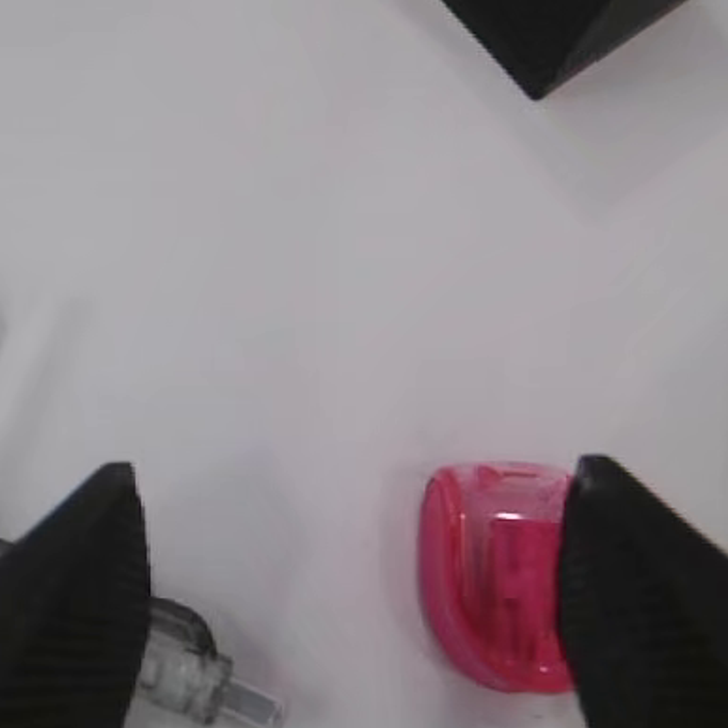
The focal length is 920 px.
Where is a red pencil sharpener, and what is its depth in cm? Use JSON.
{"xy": [491, 516], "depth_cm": 17.2}
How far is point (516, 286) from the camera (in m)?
0.212
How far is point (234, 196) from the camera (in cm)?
20.4
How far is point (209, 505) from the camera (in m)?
0.175
